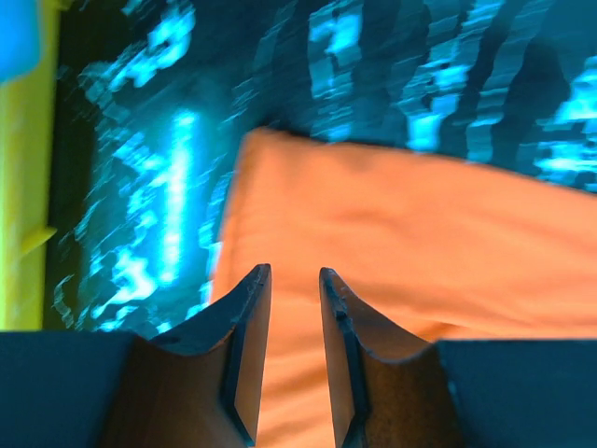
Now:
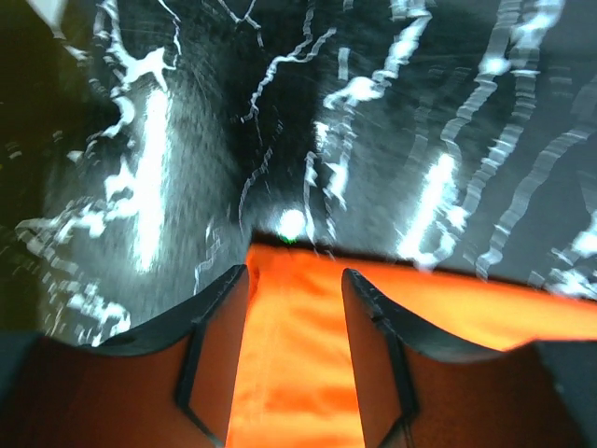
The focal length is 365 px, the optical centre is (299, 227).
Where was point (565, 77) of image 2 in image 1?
out of view
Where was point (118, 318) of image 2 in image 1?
[152, 174]
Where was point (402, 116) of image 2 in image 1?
out of view
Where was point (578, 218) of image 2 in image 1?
[557, 87]
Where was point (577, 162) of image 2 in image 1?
[550, 28]
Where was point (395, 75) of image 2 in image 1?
out of view
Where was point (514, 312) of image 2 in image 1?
[507, 186]
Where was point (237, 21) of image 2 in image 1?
out of view
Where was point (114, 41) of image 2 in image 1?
out of view
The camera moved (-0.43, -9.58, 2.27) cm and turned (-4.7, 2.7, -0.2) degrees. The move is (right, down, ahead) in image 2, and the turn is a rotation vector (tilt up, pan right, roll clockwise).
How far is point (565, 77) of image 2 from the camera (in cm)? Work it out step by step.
Same point in image 1: out of view, so can't triangulate
Depth ≈ 15.5 cm
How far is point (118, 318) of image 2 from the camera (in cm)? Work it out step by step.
Same point in image 1: (152, 174)
Lens distortion: small
With the camera's turn undone = (152, 174) rotated by (4.7, -2.7, 0.2) degrees = (129, 141)
Disparity in y = 141 - 318 = -177 px
Pixels from centre = 141 - 227 = -86 px
Depth = (focal length × move down - pixels from centre × move ahead) / disparity = (365 × (-9.58) - (-86) × 2.27) / (-177) = (-3496.7 - (-195.22)) / (-177) = -3301.48 / (-177) = 18.7 cm
